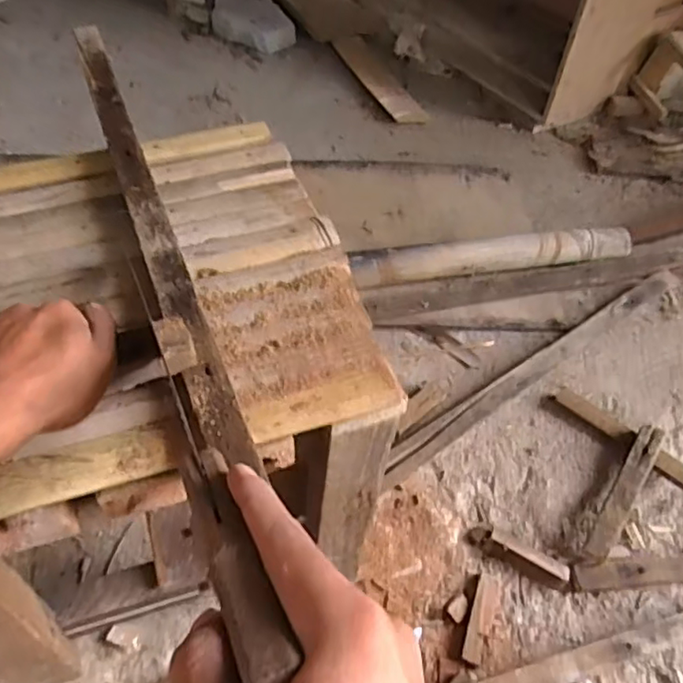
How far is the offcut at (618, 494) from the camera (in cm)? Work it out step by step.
Opposite edges: (655, 427), (591, 564)
Real size ≈ 21.0 cm
Size in the image = √((655 - 591)² + (564 - 427)²) = 151 px
Focal length ≈ 610 px
Distance from the camera = focal length × real size / size in the image = 610 × 21.0 / 151 = 84.8 cm
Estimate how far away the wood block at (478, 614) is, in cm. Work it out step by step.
Opposite edges: (492, 576), (471, 665)
Real size ≈ 11.4 cm
Size in the image = √((492 - 471)² + (665 - 576)²) = 91 px
Distance from the camera = focal length × real size / size in the image = 610 × 11.4 / 91 = 76.4 cm
